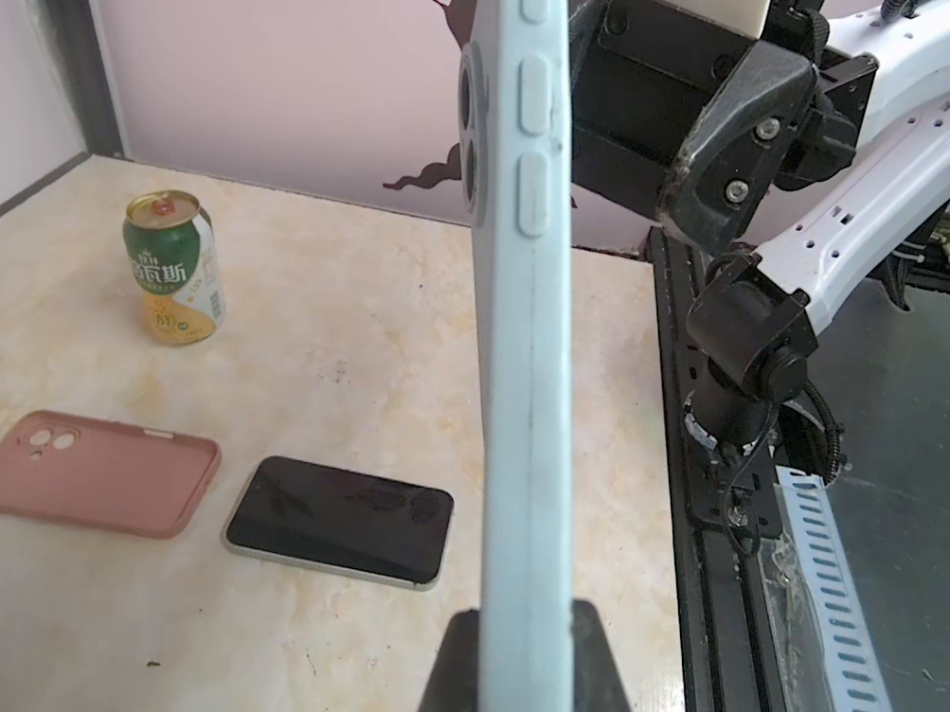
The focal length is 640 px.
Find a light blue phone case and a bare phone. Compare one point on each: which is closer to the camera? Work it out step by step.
Light blue phone case: pixel (513, 65), depth ≈ 9.1 cm
Bare phone: pixel (330, 519), depth ≈ 45.0 cm
Compare the depths: 9.1 < 45.0
Closer: light blue phone case
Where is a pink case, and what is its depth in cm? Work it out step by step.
Location: (90, 471)
Edges: (82, 524), (100, 420)
Span in the image = √((100 - 82)² + (524 - 420)²) = 106 px
True span ≈ 7.9 cm
Distance from the camera = focal length · true span / span in the image = 640 · 7.9 / 106 = 47.7 cm
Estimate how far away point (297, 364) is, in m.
0.569
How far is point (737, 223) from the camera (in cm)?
23.2
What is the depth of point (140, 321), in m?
0.585
